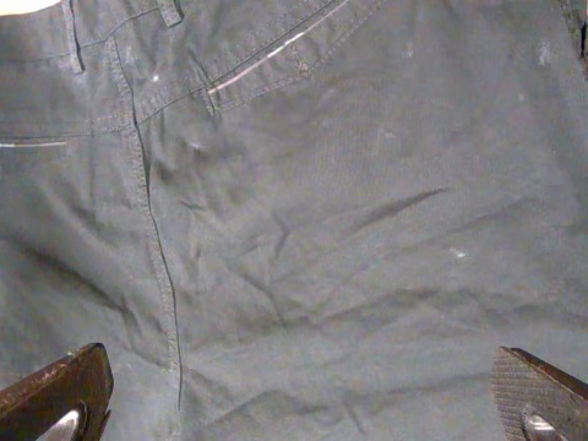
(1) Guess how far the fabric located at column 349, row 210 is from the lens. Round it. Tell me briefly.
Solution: Estimated at 24 cm.
